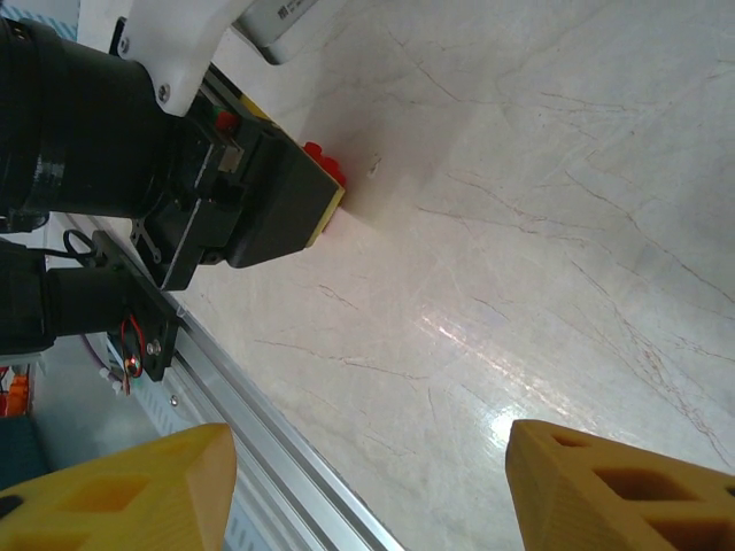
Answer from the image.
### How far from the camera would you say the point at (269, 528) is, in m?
I'd estimate 0.302 meters.

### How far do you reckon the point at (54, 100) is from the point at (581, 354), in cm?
My estimate is 18.9 centimeters.

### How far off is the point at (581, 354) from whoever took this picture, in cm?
Somewhere near 16.5 centimeters.

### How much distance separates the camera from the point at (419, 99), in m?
The camera is 0.208 meters from the point at (419, 99).

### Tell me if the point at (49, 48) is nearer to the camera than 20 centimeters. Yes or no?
yes

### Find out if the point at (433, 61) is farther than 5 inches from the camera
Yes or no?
yes

